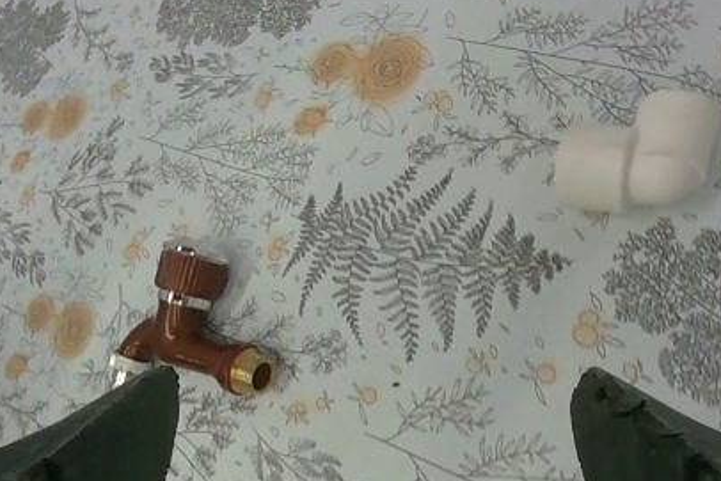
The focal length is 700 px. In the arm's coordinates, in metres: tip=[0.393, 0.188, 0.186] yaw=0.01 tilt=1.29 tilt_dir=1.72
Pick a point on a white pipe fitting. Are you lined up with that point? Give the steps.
White pipe fitting: at (611, 167)
Going straight down, the gripper lands at: (549, 476)
Error right in the picture: about 0.046 m
Error up in the picture: about 0.116 m
Picture right, in the arm's axes = (cos(yaw), sin(yaw)) = (cos(0.01), sin(0.01)) = (1.000, 0.010)
Picture up, in the arm's axes = (-sin(yaw), cos(yaw)) = (-0.010, 1.000)
Move = error right * picture right + error up * picture up = 0.046 * (1.000, 0.010) + 0.116 * (-0.010, 1.000) = (0.045, 0.116) m
Goal = tip + move = (0.393, 0.188) + (0.045, 0.116) = (0.438, 0.304) m
Length of the move = sqrt(0.045^2 + 0.116^2) = 0.124 m
Lined up (within 0.02 m)? 0.124 >= 0.02, so no
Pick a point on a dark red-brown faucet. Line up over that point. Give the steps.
Dark red-brown faucet: at (174, 336)
Going straight down, the gripper lands at: (549, 476)
Error right in the picture: about -0.192 m
Error up in the picture: about 0.085 m
Picture right, in the arm's axes = (cos(yaw), sin(yaw)) = (cos(0.01), sin(0.01)) = (1.000, 0.010)
Picture up, in the arm's axes = (-sin(yaw), cos(yaw)) = (-0.010, 1.000)
Move = error right * picture right + error up * picture up = -0.192 * (1.000, 0.010) + 0.085 * (-0.010, 1.000) = (-0.193, 0.083) m
Goal = tip + move = (0.393, 0.188) + (-0.193, 0.083) = (0.200, 0.271) m
Length of the move = sqrt((-0.193)^2 + 0.083^2) = 0.210 m
Lined up before the move (within 0.02 m)? 0.210 >= 0.02, so no
